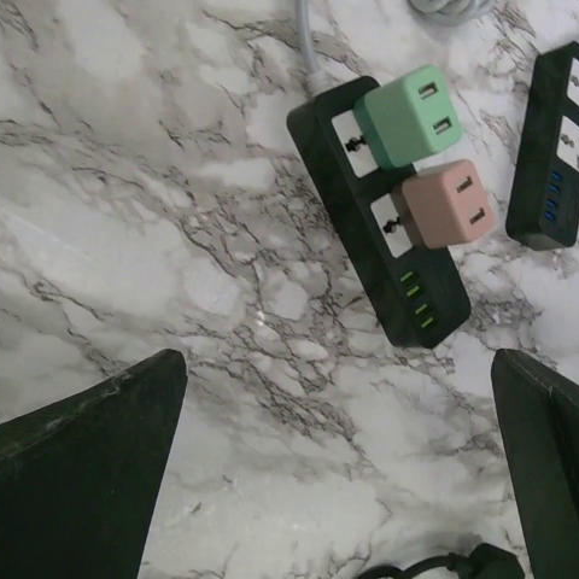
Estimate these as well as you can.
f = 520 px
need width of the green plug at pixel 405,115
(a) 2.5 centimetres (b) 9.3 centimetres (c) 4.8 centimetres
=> (c)
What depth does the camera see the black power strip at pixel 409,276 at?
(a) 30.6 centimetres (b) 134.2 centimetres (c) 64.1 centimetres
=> (a)
